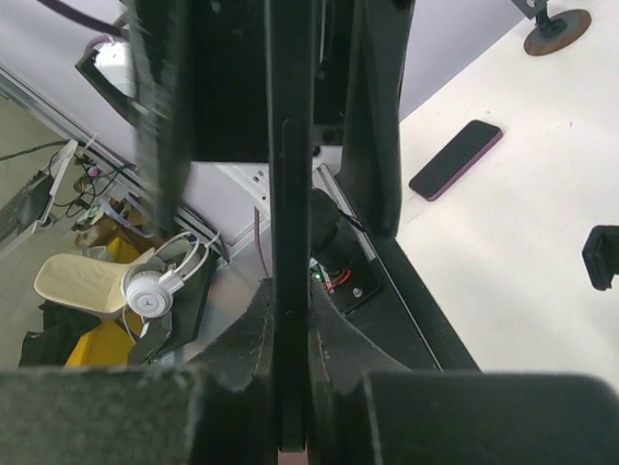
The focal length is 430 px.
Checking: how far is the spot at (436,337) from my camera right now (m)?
The spot at (436,337) sits about 0.504 metres away.
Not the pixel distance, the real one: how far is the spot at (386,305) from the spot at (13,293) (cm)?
It comes to 248.3 centimetres.
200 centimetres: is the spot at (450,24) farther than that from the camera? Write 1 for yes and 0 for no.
0
